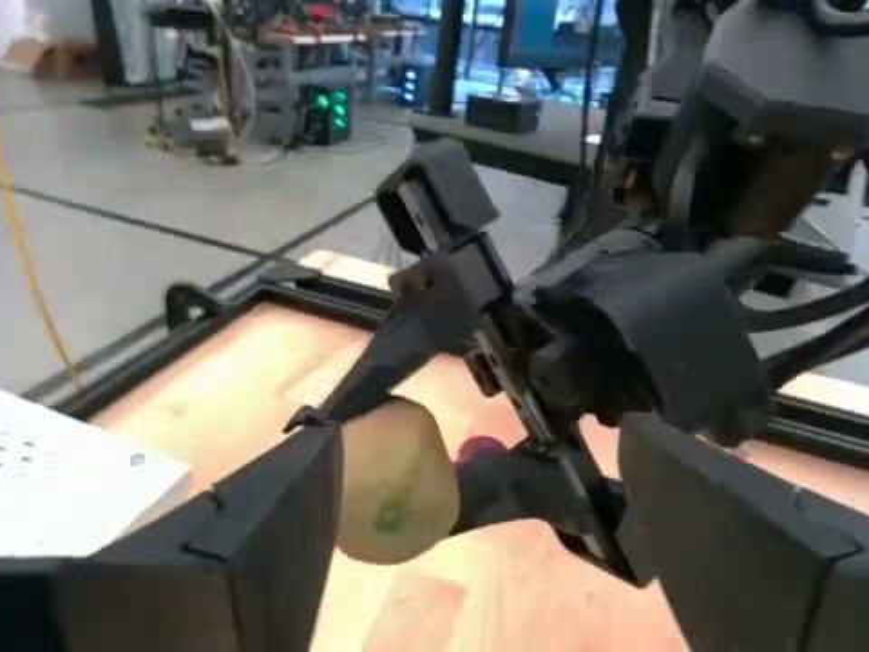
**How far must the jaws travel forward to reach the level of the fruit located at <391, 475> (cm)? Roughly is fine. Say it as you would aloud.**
Five centimetres

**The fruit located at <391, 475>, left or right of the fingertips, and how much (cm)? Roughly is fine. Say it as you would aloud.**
Left by two centimetres

